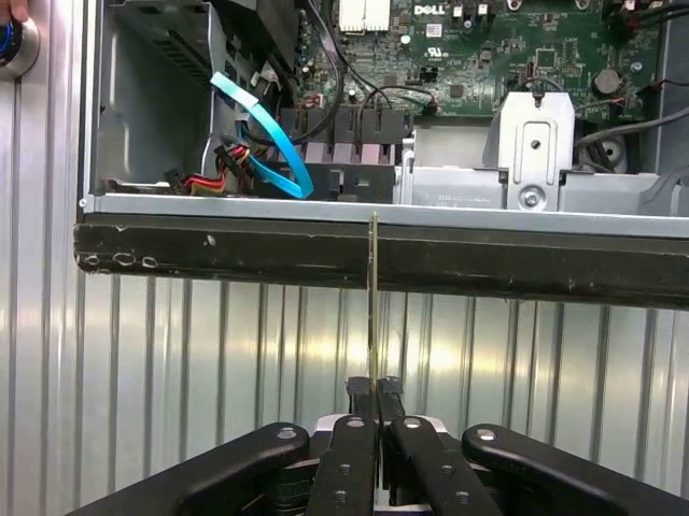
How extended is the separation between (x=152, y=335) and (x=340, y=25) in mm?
341

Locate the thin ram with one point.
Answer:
[374, 302]

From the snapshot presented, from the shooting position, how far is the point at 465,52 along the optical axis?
0.370m

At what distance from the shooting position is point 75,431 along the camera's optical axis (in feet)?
1.382

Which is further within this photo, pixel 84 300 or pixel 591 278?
pixel 84 300

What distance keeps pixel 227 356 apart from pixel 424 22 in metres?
0.355

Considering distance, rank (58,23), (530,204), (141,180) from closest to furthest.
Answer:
1. (530,204)
2. (141,180)
3. (58,23)

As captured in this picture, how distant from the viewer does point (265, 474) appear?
93mm

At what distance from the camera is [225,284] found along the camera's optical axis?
403mm

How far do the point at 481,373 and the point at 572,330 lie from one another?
85mm

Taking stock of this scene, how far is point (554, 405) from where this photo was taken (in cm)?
36.1

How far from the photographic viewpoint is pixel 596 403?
357 mm

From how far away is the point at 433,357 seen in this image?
0.374 m

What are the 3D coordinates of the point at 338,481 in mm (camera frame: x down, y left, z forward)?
(41, 1, 80)

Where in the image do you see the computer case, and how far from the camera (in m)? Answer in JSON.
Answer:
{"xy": [324, 253], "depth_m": 0.238}

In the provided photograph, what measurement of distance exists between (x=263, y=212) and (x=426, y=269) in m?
0.098

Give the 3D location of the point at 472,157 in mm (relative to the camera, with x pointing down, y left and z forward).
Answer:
(-96, -117, 384)

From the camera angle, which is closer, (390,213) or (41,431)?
(390,213)

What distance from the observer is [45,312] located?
1.404 ft
